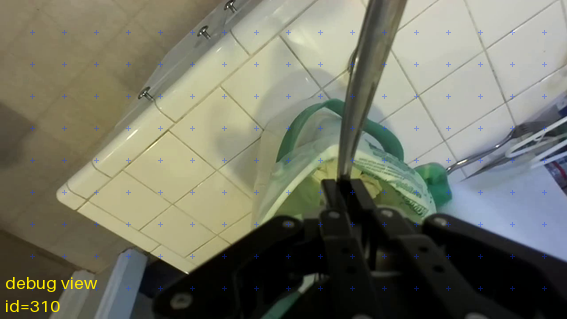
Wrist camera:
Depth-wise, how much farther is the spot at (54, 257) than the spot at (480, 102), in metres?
1.499 metres
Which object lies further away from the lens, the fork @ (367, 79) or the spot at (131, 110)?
the spot at (131, 110)
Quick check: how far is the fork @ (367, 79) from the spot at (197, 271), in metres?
0.097 metres
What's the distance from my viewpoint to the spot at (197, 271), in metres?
0.096 metres
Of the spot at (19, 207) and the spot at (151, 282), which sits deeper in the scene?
the spot at (151, 282)
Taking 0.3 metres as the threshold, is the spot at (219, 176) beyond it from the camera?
yes
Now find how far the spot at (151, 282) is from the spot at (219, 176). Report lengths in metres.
2.131 metres
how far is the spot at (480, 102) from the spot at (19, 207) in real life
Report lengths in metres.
2.164 metres
